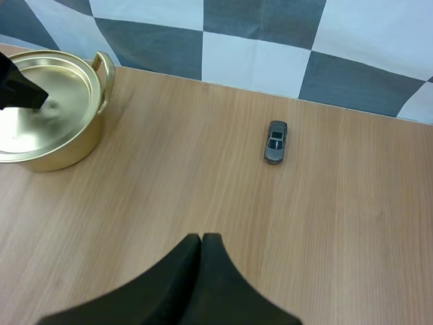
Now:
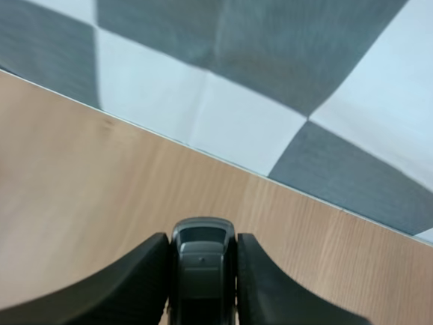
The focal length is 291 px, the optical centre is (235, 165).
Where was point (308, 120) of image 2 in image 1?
[311, 51]
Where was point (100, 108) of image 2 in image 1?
[201, 79]
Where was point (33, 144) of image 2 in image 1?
[172, 101]
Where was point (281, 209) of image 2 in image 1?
[310, 113]
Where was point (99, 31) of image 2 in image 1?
[204, 33]
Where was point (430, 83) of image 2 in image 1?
[354, 8]
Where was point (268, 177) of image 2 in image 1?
[298, 98]
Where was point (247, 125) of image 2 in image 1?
[281, 66]
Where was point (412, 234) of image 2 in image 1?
[395, 115]
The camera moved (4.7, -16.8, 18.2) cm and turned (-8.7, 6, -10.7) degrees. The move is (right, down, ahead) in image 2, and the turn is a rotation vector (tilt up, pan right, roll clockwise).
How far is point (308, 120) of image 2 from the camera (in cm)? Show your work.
In image 1: (311, 51)
Lens distortion: small
With the camera's turn undone = (311, 51) rotated by (8.7, -6, 10.7) degrees = (308, 15)
Disparity in y = 15 − 120 = -105 px
Pixels from centre = 15 − 165 = -150 px
Depth = (focal length × move down − pixels from centre × move ahead) / disparity = (291 × (-16.8) − (-150) × 18.2) / (-105) = (-4888.8 − (-2730)) / (-105) = -2158.8 / (-105) = 20.6 cm
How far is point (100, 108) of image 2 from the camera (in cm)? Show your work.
In image 1: (201, 79)
Lens distortion: small
With the camera's turn undone = (201, 79) rotated by (8.7, -6, 10.7) degrees = (189, 18)
Disparity in y = 18 − 108 = -90 px
Pixels from centre = 18 − 165 = -147 px
Depth = (focal length × move down − pixels from centre × move ahead) / disparity = (291 × (-16.8) − (-147) × 18.2) / (-90) = (-4888.8 − (-2675.4)) / (-90) = -2213.4 / (-90) = 24.6 cm
